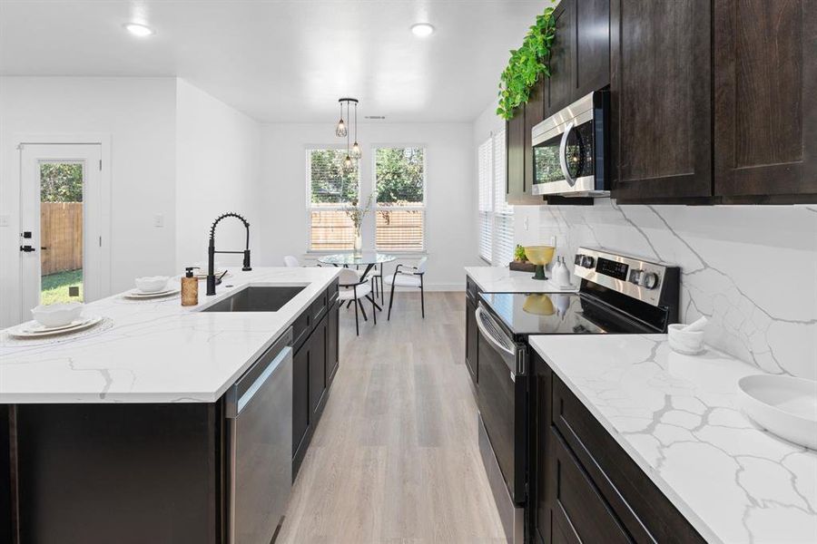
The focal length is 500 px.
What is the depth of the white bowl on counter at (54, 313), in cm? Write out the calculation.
Edges: (33, 318), (82, 310)
True span: about 17.9 cm
Apparent span = sqrt((82 - 33)^2 + (318 - 310)^2) = 50 px
Distance from the camera = focal length * true span / apparent span = 500 * 17.9 / 50 = 179.0 cm
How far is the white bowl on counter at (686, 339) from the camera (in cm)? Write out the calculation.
Edges: (667, 338), (704, 338)
True span: about 11.1 cm
Apparent span = 704 - 667 = 37 px
Distance from the camera = focal length * true span / apparent span = 500 * 11.1 / 37 = 150.0 cm
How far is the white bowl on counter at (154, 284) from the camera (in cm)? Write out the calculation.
Edges: (135, 285), (168, 283)
True span: about 16.5 cm
Apparent span = sqrt((168 - 135)^2 + (285 - 283)^2) = 33 px
Distance from the camera = focal length * true span / apparent span = 500 * 16.5 / 33 = 250.0 cm
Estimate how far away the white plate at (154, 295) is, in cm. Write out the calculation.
Edges: (123, 295), (178, 294)
True span: about 27.4 cm
Apparent span = sqrt((178 - 123)^2 + (295 - 294)^2) = 55 px
Distance from the camera = focal length * true span / apparent span = 500 * 27.4 / 55 = 249.1 cm
